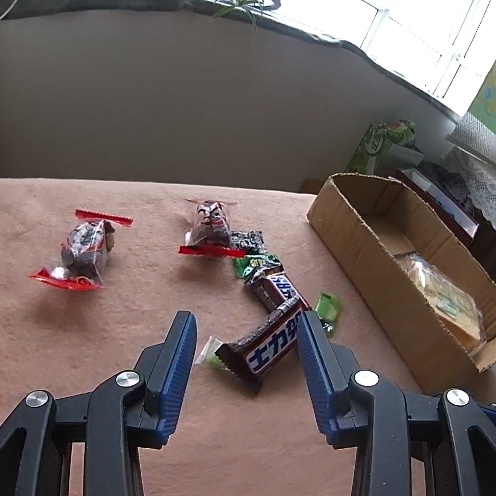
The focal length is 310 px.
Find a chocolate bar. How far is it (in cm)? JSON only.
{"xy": [259, 349], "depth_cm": 20.2}
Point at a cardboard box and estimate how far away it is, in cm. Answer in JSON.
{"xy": [347, 209], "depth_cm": 30.0}
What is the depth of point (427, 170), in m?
1.008
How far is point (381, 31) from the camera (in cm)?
139.7
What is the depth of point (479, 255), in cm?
125.2
